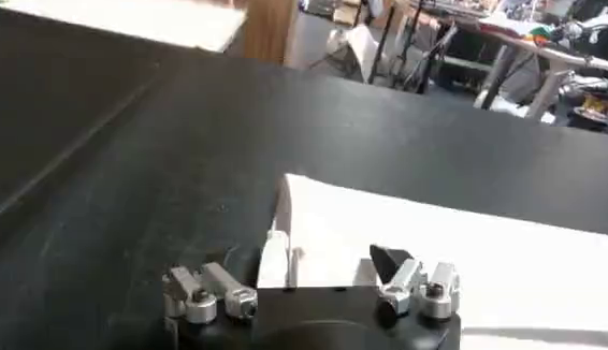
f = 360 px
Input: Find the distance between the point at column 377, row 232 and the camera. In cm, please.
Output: Close to 26.6 centimetres.
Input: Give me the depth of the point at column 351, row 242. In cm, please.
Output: 25.0 centimetres or so.
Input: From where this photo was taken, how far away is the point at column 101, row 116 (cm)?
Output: The depth is 34.1 centimetres.
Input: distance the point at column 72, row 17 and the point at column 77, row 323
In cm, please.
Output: About 62.8 centimetres apart.
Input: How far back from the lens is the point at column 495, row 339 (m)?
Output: Estimated at 0.208 metres.
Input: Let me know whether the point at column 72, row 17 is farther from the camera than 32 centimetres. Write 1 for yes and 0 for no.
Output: 1
